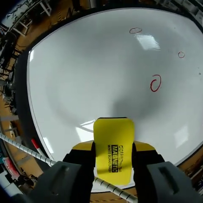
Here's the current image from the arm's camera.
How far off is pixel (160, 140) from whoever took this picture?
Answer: 16.6 cm
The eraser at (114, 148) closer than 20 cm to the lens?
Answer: Yes
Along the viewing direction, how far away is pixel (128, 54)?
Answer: 18.1 cm
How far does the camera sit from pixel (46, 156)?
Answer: 21.1 cm
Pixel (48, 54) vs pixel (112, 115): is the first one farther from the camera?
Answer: Yes
